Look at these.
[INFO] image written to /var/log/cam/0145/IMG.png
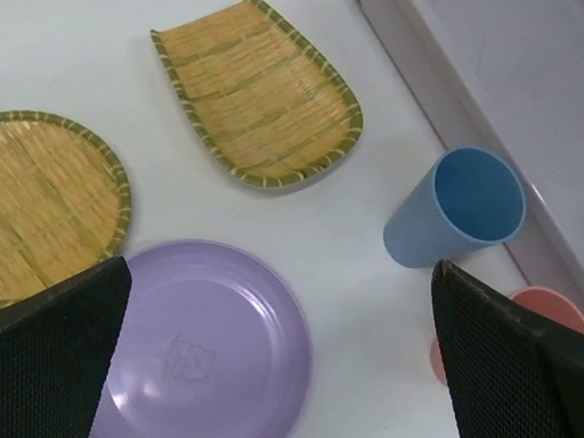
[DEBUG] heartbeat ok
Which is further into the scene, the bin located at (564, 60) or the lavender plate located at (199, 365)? the bin
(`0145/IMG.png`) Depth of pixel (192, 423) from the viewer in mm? around 425 mm
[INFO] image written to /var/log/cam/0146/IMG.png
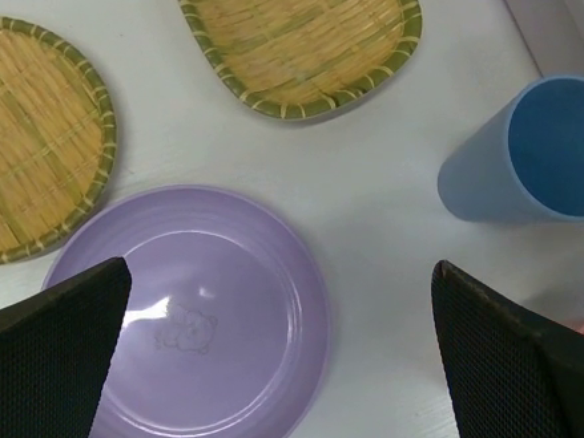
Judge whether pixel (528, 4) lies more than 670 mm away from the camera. no
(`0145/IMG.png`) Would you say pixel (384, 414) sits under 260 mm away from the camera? no
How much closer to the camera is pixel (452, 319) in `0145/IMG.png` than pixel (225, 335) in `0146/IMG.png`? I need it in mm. 252 mm
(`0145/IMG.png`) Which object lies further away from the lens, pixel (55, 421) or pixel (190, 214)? pixel (190, 214)
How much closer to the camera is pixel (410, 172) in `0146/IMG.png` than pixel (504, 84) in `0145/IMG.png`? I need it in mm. 229 mm
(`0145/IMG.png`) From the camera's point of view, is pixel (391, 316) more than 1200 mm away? no
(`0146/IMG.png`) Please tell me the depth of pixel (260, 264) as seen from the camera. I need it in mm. around 385 mm
